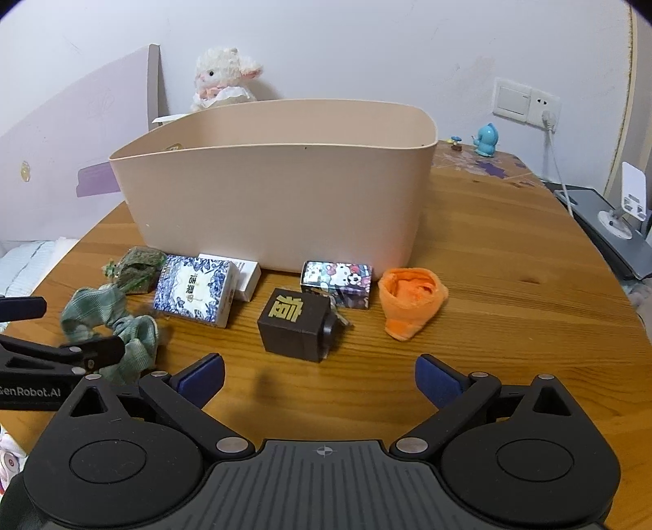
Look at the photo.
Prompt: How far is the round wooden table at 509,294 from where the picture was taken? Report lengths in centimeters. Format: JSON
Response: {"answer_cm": 22.9}

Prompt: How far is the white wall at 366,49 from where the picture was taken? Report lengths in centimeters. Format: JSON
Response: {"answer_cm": 47.7}

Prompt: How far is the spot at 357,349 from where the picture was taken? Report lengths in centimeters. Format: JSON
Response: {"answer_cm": 19.6}

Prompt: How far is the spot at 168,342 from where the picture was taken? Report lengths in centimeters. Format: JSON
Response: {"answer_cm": 20.2}

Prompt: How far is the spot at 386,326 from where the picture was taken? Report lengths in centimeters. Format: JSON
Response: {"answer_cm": 20.2}

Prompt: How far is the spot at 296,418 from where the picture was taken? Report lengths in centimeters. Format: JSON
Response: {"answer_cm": 16.1}

